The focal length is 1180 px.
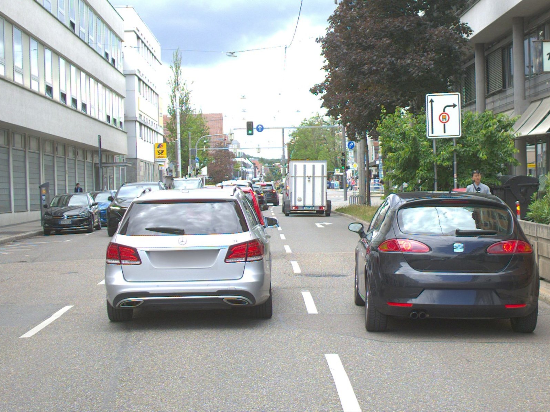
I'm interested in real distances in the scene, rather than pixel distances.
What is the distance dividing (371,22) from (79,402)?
33079 mm

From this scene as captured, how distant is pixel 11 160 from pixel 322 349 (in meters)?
38.1

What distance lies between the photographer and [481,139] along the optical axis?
3107 cm

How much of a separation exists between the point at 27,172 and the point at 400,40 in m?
19.5

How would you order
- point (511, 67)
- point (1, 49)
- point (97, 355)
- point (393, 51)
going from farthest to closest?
point (511, 67) → point (1, 49) → point (393, 51) → point (97, 355)

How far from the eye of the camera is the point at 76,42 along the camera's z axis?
2268 inches

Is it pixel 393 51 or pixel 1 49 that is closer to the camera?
pixel 393 51

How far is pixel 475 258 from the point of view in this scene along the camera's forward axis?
11.1 m

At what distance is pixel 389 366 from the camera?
9937mm

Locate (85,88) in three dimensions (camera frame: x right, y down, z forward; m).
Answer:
(-9.96, -6.17, 62.04)

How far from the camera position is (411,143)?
1283 inches

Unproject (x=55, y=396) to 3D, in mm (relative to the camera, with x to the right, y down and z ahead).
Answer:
(-1613, 1396, 8686)

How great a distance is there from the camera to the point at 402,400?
8.34 meters

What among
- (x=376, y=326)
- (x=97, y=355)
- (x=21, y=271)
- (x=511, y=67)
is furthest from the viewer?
(x=511, y=67)

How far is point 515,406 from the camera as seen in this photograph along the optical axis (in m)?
8.21

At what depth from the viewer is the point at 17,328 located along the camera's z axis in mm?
13538

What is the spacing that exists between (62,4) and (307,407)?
161 ft

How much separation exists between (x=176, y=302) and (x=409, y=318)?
246 centimetres

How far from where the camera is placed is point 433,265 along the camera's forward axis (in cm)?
1111

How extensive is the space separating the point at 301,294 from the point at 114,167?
61.3 meters

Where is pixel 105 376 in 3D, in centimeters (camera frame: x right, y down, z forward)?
(-135, 135, 936)

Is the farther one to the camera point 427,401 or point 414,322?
point 414,322

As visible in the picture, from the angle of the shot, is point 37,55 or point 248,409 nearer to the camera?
point 248,409
